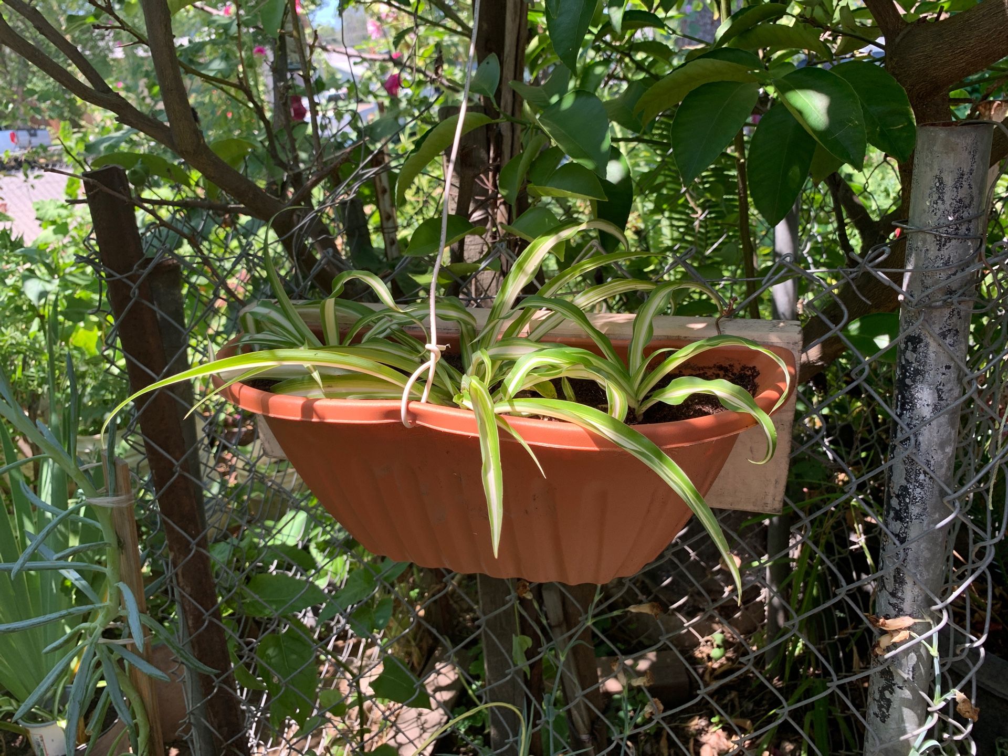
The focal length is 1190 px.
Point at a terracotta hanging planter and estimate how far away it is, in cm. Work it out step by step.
Position in the image: (541, 512)
Endpoints: (298, 472), (714, 480)
Span in the image = sqrt((714 - 298)^2 + (480 - 472)^2) = 416 px
True span: about 29.0 cm
Distance = focal length * true span / span in the image = 1190 * 29.0 / 416 = 83.0 cm
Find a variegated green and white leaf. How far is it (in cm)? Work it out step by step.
Position in the image: (274, 362)
Endpoints: (111, 413), (398, 371)
Span in the image = sqrt((398 - 111)^2 + (413 - 371)^2) = 290 px
True span: about 20.1 cm
Distance = focal length * true span / span in the image = 1190 * 20.1 / 290 = 82.5 cm
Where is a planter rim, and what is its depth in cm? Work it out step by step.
Position in the image: (521, 426)
Endpoints: (214, 385), (791, 389)
Span in the image = sqrt((791 - 214)^2 + (389 - 385)^2) = 577 px
True span: about 37.7 cm
Distance = focal length * true span / span in the image = 1190 * 37.7 / 577 = 77.8 cm
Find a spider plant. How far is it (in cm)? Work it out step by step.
Position in the image: (493, 361)
Endpoints: (125, 401), (780, 401)
Span in the image = 780 - 125 = 655 px
True span: about 47.0 cm
Distance = focal length * true span / span in the image = 1190 * 47.0 / 655 = 85.4 cm
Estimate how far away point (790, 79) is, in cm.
81.8
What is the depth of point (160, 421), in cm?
112.3
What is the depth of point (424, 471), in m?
0.830
